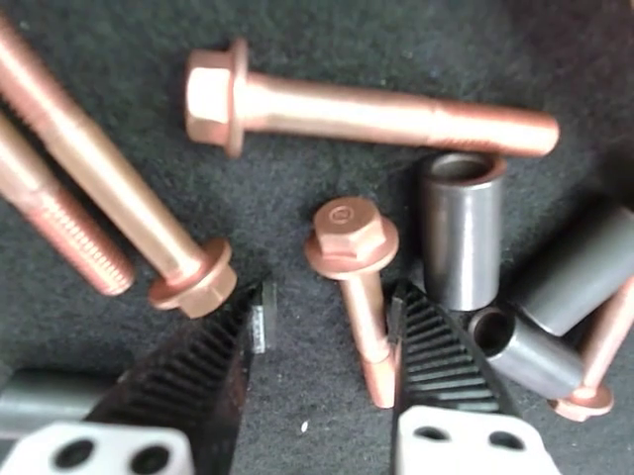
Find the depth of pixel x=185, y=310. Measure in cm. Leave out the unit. 11.8
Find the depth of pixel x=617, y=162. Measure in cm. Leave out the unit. 12.6
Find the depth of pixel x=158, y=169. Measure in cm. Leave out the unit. 11.7
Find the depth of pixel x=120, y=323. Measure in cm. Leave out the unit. 13.8
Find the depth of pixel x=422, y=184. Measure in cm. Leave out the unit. 11.4
